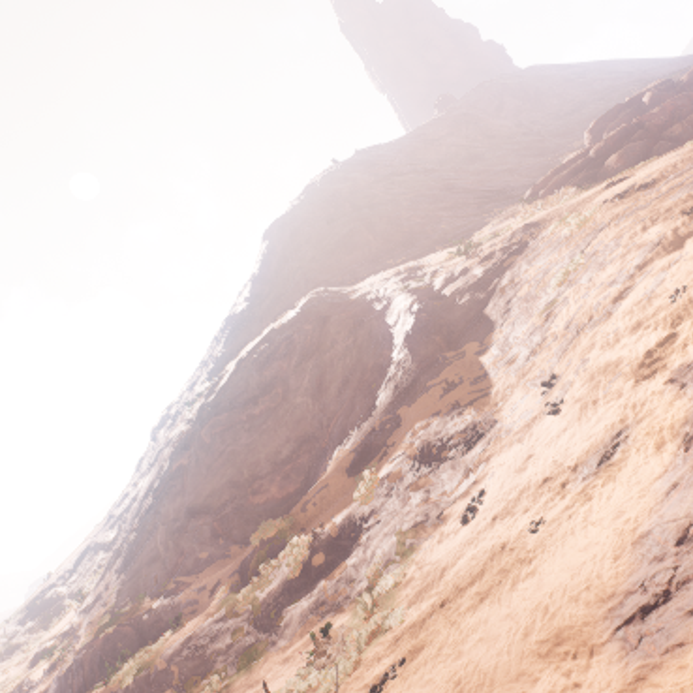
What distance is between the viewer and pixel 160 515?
27.1m

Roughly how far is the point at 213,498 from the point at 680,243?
20088 mm

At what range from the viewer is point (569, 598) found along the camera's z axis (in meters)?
7.13

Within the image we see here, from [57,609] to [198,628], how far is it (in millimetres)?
25847

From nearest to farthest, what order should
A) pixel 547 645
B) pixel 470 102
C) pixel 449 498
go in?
pixel 547 645 < pixel 449 498 < pixel 470 102

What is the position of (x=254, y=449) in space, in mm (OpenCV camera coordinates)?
(-3853, 4322, 26276)

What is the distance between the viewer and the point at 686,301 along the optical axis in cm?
1079

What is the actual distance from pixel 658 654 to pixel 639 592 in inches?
39.7

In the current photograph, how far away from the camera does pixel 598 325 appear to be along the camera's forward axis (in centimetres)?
1325

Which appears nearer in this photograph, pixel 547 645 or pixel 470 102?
pixel 547 645

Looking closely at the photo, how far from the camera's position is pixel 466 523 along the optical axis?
41.1 ft

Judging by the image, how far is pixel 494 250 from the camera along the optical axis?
71.1ft

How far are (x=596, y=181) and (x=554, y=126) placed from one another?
3769 centimetres

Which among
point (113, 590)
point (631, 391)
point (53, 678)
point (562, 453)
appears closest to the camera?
point (631, 391)

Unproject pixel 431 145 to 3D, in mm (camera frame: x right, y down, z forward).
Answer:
(8329, -19743, 57229)

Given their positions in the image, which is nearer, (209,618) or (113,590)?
(209,618)

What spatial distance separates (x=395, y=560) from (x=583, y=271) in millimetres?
8866

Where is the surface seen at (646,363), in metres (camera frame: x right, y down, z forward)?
(5.39, 0.28, 10.43)

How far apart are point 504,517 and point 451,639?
286 centimetres

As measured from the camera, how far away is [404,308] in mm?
23129

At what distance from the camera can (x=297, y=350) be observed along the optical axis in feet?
88.9

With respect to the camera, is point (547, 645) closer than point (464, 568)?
Yes

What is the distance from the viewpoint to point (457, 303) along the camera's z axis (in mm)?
21265
